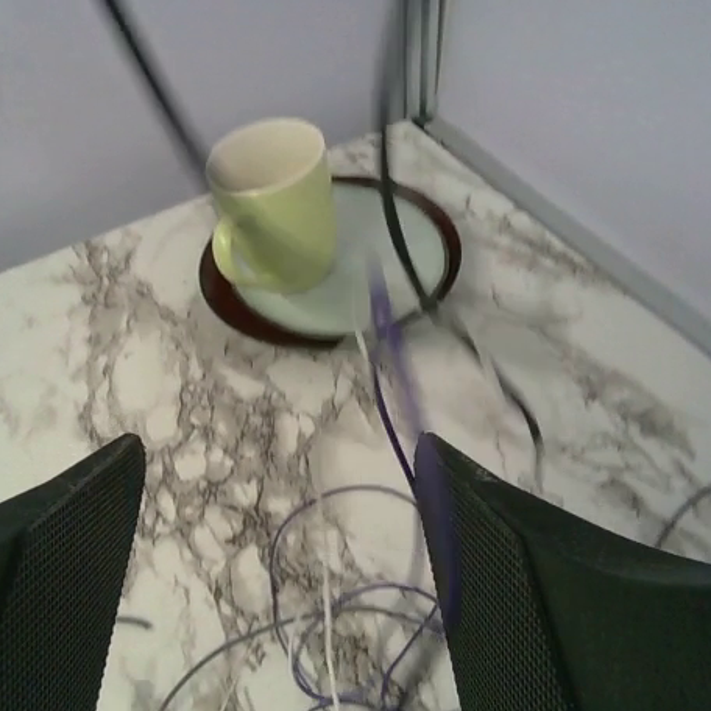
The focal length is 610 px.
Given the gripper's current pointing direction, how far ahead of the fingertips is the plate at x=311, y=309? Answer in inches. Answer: 9.6 in
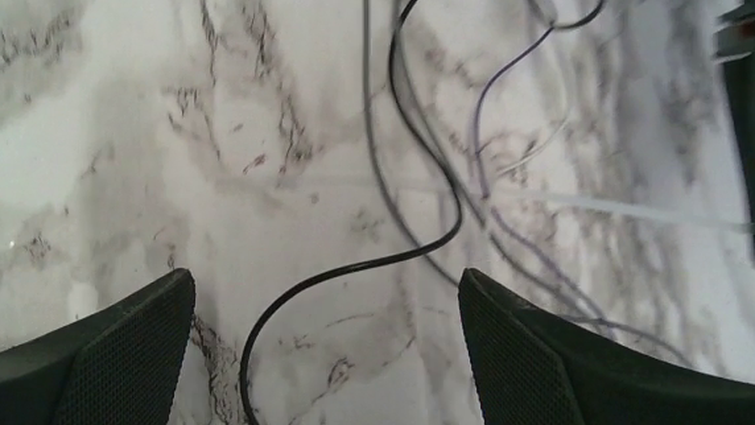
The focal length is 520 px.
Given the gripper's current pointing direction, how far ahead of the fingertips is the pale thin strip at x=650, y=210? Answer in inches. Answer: 4.7 in
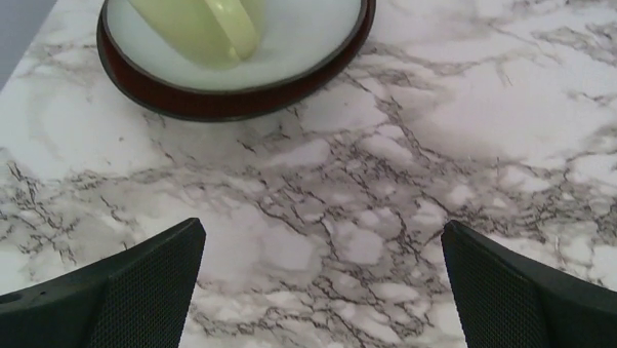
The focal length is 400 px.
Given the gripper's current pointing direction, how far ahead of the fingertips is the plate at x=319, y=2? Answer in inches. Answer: 8.1 in
